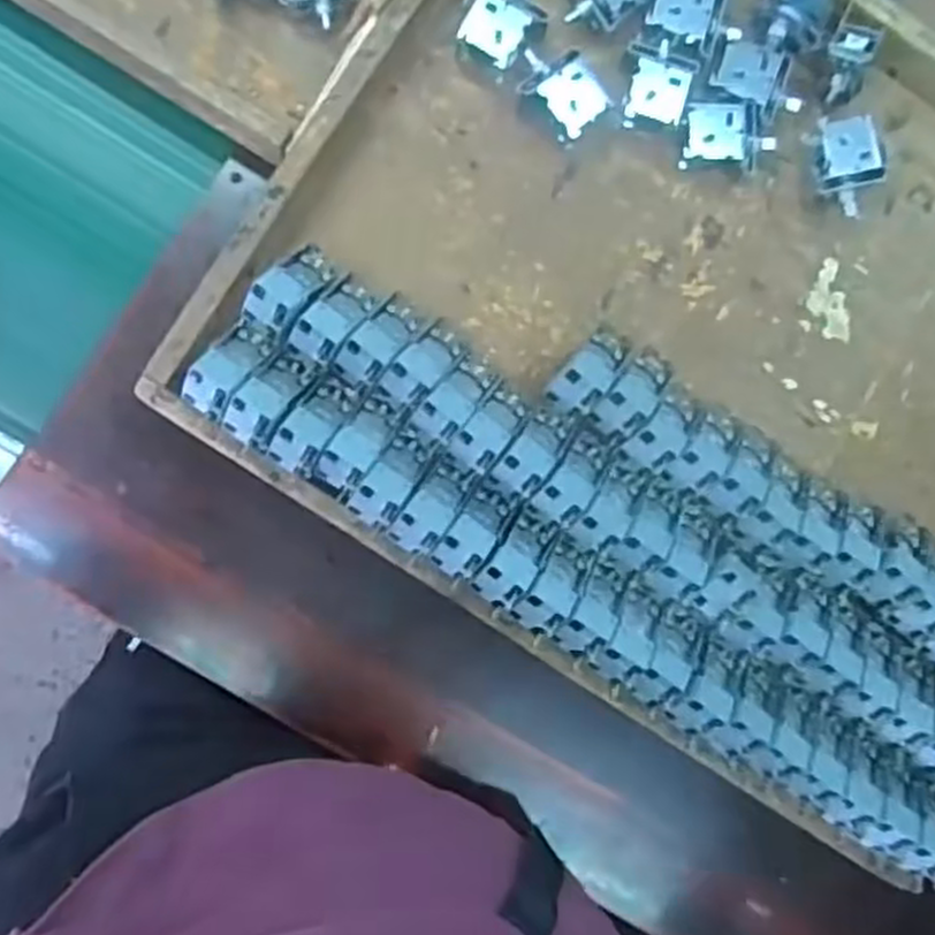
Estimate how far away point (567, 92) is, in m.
0.48
